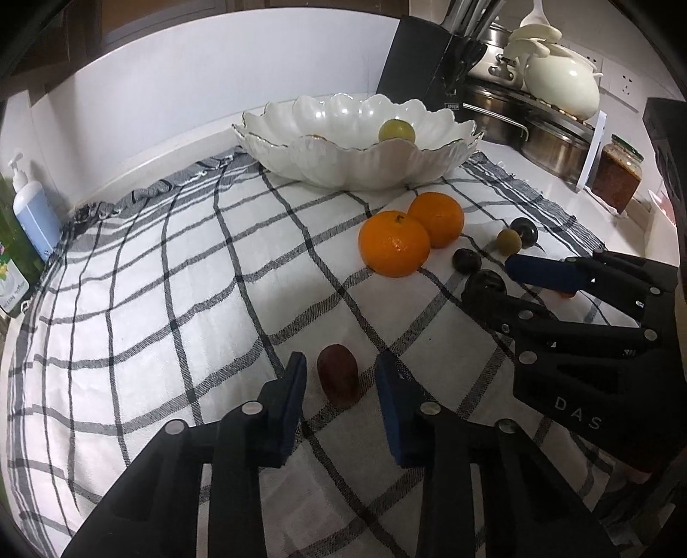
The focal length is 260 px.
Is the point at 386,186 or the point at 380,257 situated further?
the point at 386,186

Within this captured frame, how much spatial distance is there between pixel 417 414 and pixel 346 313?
0.091 metres

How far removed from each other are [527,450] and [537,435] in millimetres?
84

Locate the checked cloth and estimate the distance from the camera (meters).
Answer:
[171,278], 0.182 meters

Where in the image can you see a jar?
[616,175]

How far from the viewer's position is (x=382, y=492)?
93 millimetres

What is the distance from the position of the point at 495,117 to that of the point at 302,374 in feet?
1.784

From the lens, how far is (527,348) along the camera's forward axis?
84 mm

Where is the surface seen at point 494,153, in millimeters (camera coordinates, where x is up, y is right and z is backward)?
(252, 279, -372)

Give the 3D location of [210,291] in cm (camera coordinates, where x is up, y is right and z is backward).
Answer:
(0.0, -9.2, -17.2)

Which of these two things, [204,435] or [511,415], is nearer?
[204,435]

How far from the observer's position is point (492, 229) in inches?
8.41

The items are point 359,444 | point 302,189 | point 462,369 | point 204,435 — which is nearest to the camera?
point 204,435

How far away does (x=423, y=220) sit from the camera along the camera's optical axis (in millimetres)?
179

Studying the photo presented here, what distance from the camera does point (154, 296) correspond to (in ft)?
0.558

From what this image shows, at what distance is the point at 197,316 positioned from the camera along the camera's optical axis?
15.8 cm

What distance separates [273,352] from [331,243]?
0.097 meters

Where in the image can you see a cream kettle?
(558, 77)

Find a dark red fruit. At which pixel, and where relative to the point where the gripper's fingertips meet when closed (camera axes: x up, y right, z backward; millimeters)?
(338, 377), offset (-6, -1, 10)

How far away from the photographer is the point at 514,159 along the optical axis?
0.369 metres

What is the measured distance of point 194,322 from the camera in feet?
0.509
